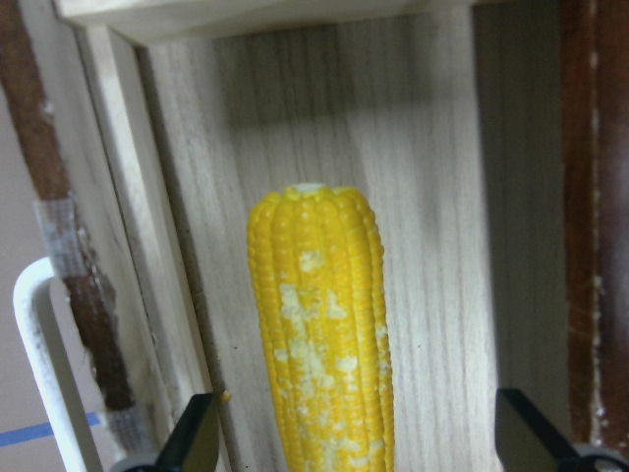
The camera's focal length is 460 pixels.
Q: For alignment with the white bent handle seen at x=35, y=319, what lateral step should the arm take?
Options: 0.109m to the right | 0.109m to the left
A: 0.109m to the left
